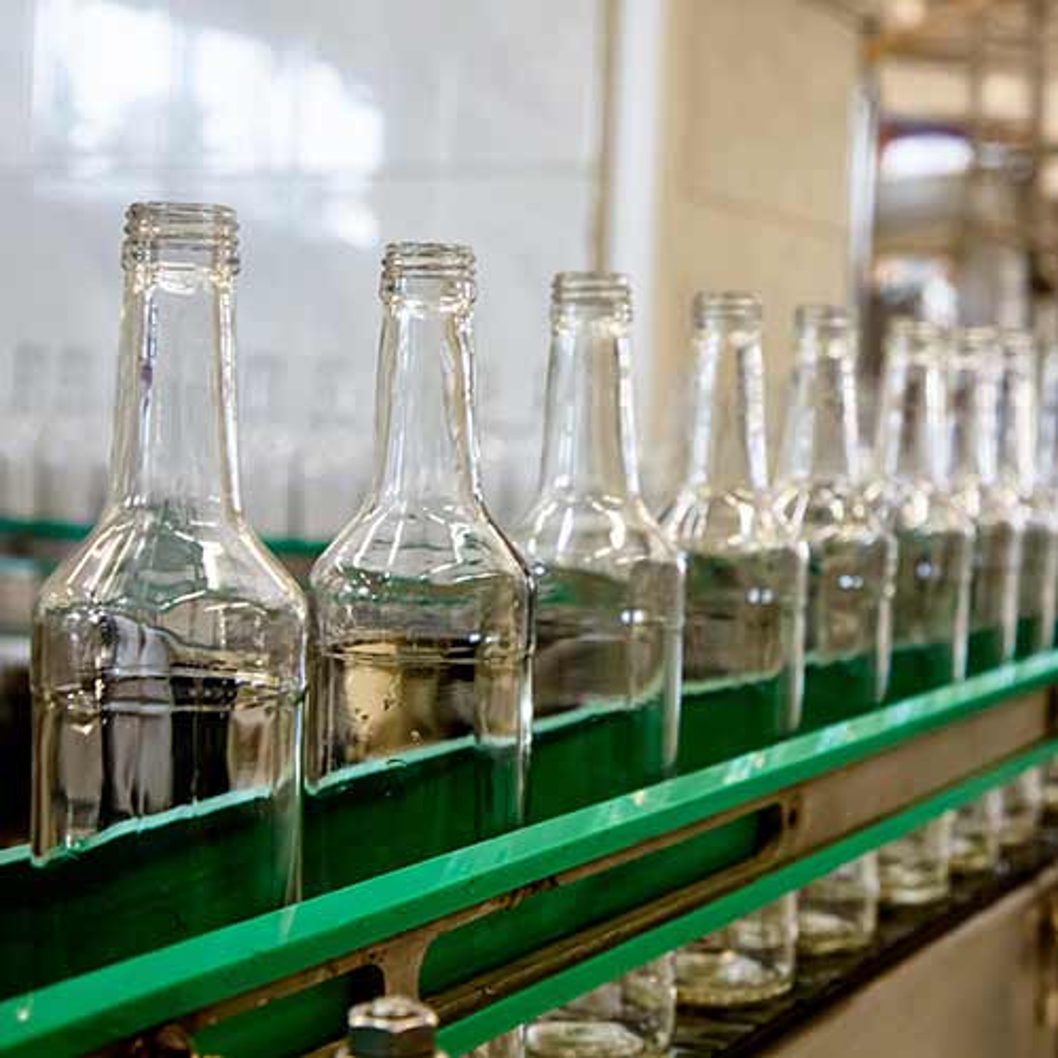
Camera distance of the bottle neck @ (176, 390)?
[A] 400 mm
[B] 844 mm
Answer:
B
Identify whichever of the bottle mouth @ (180, 233) and pixel (654, 750) lies farther from the camera.
[A] pixel (654, 750)
[B] the bottle mouth @ (180, 233)
Answer:
A
Which is closer: pixel (754, 441), pixel (430, 891)?
[A] pixel (430, 891)
[B] pixel (754, 441)
Answer:
A
Guess how far pixel (238, 684) is from the lens.
[A] 843 mm
[B] 1404 mm
Answer:
A
